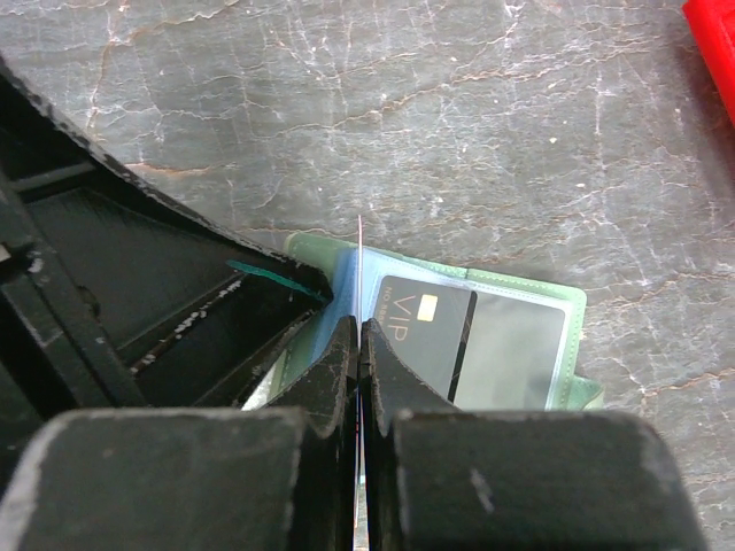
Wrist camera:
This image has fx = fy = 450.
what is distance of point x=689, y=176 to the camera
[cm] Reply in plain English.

Maybe 22.2 cm.

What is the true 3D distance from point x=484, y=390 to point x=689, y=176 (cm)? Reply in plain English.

roughly 14.9 cm

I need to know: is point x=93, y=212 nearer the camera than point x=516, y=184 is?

yes

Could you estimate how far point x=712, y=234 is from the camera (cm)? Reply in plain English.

It's about 22.2 cm away.

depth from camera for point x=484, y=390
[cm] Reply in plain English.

I'd estimate 21.5 cm.

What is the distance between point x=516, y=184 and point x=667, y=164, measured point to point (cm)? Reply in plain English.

Just about 7.8 cm.

